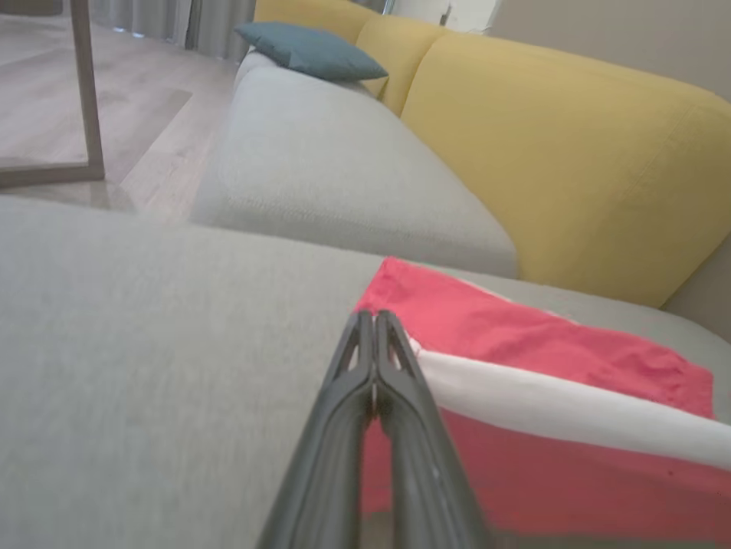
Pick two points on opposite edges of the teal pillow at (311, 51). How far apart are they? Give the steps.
True size ≈ 64.0 cm
Opposite edges: (236, 27), (386, 75)
Apparent size = √((386 - 236)² + (75 - 27)²) = 157 px
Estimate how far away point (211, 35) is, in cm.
292.6
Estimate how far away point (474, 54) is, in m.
1.072
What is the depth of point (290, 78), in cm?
116.5
